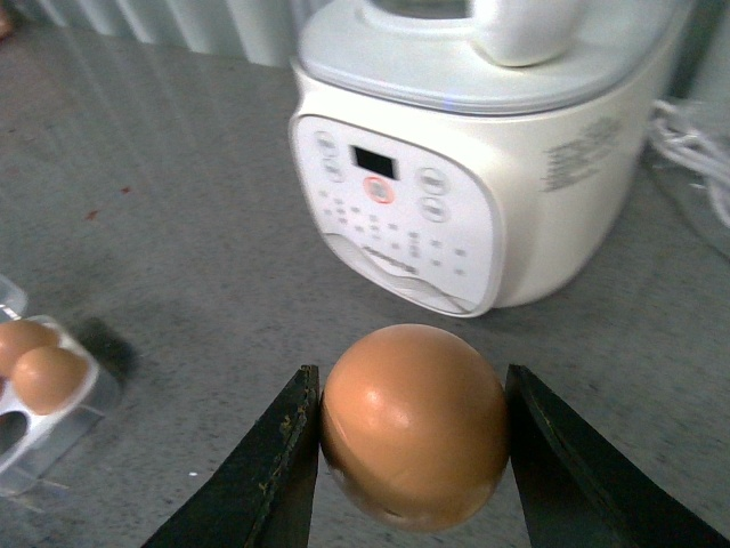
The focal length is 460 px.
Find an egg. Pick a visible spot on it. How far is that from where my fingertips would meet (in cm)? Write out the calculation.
Where the fingertips would meet: pixel (401, 381), depth ≈ 10.0 cm
Egg: pixel (414, 413), depth ≈ 8.2 cm
Forward = object depth − fingertip depth = 8.2 − 10.0 = -1.8 cm
Right of the fingertips ≈ 0.1 cm
Down from the fingertips ≈ 0.2 cm
Total distance = √(forward² + right² + down²) = √((-1.8)² + 0.1² + 0.2²) = 1.8 cm
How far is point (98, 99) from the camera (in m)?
0.698
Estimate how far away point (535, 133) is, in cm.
20.2
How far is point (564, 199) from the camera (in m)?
0.233
